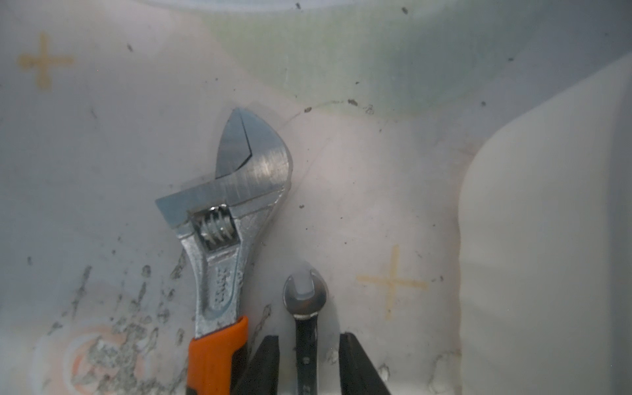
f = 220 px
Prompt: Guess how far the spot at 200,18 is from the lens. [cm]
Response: About 10.2cm from the camera.

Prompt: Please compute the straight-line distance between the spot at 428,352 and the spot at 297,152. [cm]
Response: About 10.5cm apart.

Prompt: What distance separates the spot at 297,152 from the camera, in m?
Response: Roughly 0.102m from the viewpoint.

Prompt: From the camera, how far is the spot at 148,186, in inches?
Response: It's about 3.9in away.

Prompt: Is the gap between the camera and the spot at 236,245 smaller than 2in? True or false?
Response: false

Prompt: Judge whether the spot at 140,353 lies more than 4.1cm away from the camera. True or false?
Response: true

